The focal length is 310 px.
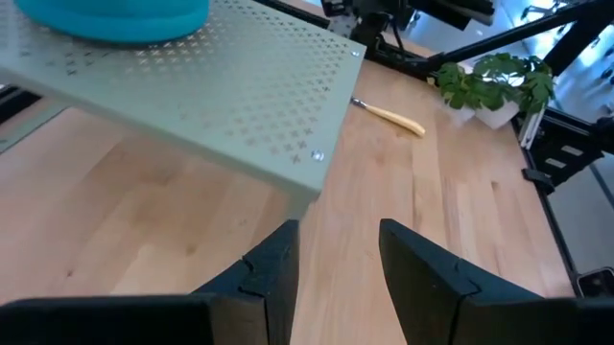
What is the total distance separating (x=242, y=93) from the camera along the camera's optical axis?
0.234 m

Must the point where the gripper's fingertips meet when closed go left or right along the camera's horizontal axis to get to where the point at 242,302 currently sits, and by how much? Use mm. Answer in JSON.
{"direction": "left", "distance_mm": 20}

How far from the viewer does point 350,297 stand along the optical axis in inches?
12.40

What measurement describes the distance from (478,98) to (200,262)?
0.553 meters

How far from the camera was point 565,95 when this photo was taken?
2781 mm

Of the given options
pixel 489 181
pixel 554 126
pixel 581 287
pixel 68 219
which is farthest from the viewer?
pixel 554 126

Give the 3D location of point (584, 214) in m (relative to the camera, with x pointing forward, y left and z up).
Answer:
(1.939, -1.739, -0.244)

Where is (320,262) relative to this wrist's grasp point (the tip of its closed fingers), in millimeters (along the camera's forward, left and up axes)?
(222, -2, -74)

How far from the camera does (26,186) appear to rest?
0.298m

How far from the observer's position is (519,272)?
1.300ft

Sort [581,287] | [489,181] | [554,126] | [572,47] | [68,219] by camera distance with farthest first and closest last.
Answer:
[554,126] > [572,47] > [489,181] > [581,287] > [68,219]

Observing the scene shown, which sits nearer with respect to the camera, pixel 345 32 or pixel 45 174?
pixel 45 174

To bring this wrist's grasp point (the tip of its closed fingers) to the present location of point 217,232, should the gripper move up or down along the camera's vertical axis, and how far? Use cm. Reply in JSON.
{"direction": "down", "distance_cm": 4.0}

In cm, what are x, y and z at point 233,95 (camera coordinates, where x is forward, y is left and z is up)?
(23.0, 5.6, 6.0)

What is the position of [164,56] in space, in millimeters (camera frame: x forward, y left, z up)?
(238, 112, 92)

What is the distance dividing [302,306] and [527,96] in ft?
1.760

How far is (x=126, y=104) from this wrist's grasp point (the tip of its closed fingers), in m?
0.168

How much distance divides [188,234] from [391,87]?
0.478 meters

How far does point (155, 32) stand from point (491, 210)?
47.9 centimetres

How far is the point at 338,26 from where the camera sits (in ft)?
2.171

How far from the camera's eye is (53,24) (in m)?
0.208

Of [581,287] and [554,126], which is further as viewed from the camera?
[554,126]

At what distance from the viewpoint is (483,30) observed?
3.006 feet

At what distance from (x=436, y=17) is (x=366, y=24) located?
0.427 metres

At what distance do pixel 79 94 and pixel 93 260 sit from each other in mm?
157

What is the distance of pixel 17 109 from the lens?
13.65 inches

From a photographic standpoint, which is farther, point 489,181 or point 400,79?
point 400,79
